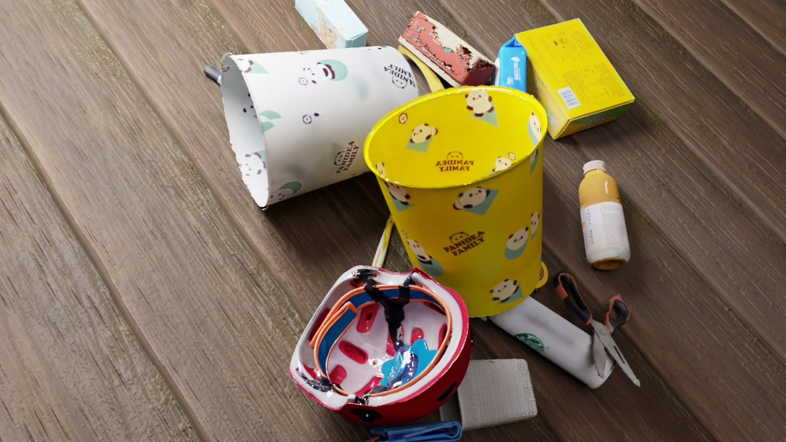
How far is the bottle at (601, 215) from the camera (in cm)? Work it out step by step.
Opposite edges: (593, 160), (610, 270)
Physical size across the line of sight ≈ 18.9 cm
Apparent size = sqrt((610 - 593)^2 + (270 - 160)^2) = 111 px
Focal length ≈ 560 px
Distance = focal length * physical size / apparent size = 560 * 18.9 / 111 = 95.4 cm
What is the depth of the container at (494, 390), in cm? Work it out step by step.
Opposite edges: (439, 408), (537, 408)
Physical size across the line of sight ≈ 13.6 cm
Apparent size = 537 - 439 = 98 px
Distance = focal length * physical size / apparent size = 560 * 13.6 / 98 = 77.7 cm
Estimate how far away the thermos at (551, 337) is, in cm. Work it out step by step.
Opposite edges: (511, 308), (610, 374)
Physical size across the line of sight ≈ 18.0 cm
Apparent size = sqrt((610 - 511)^2 + (374 - 308)^2) = 119 px
Distance = focal length * physical size / apparent size = 560 * 18.0 / 119 = 84.7 cm
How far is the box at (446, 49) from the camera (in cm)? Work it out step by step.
Opposite edges: (408, 23), (487, 82)
Physical size across the line of sight ≈ 17.7 cm
Apparent size = sqrt((487 - 408)^2 + (82 - 23)^2) = 99 px
Distance = focal length * physical size / apparent size = 560 * 17.7 / 99 = 100.1 cm
